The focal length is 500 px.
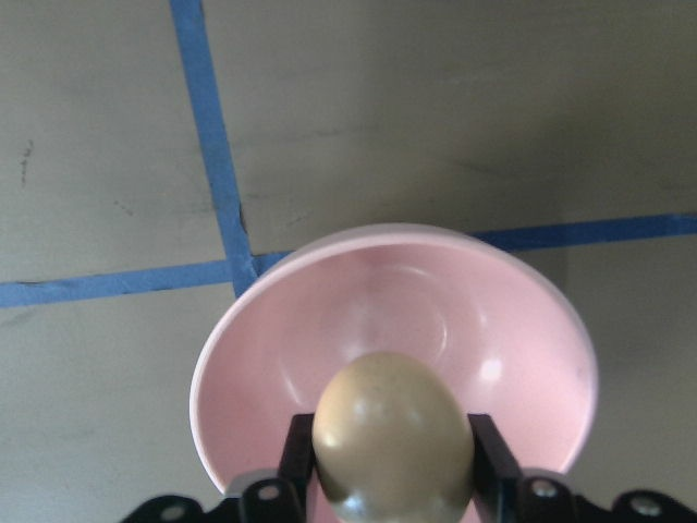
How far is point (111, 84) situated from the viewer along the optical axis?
17.3 centimetres

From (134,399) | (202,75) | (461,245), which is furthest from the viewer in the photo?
(134,399)

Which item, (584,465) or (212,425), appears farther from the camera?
(584,465)

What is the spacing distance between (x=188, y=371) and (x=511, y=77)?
17.6 cm

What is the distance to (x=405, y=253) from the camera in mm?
187

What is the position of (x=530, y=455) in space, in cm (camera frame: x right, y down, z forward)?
(6.7, 7.4, 19.0)

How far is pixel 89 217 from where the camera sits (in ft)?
0.630

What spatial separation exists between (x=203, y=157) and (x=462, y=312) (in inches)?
4.59

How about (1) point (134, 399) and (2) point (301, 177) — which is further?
(1) point (134, 399)

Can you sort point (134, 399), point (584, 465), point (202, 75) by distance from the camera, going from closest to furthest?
point (202, 75) < point (134, 399) < point (584, 465)

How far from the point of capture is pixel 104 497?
0.252m

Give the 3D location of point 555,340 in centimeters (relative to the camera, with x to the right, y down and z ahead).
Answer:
(6.9, 2.7, 17.1)

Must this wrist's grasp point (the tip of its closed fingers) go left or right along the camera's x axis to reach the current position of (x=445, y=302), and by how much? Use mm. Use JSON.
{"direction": "right", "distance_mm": 25}

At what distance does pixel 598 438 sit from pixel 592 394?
10.1 cm

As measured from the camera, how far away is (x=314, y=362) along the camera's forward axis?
20.8cm

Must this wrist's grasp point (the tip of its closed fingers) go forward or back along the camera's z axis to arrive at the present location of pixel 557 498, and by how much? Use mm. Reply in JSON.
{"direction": "back", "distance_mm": 53}

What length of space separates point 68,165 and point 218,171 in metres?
0.055

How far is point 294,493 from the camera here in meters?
0.112

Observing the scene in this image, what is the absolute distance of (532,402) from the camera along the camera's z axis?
191mm

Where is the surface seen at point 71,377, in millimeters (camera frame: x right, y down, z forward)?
(-124, 51, 221)

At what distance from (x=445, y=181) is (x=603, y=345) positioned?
10.9cm

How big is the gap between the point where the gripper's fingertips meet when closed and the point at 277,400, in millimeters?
60

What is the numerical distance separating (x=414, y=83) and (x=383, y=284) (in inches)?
2.98

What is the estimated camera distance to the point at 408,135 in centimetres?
18.4

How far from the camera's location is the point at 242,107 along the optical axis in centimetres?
17.8

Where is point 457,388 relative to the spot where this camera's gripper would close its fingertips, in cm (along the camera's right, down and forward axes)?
(3.3, -0.4, 5.5)
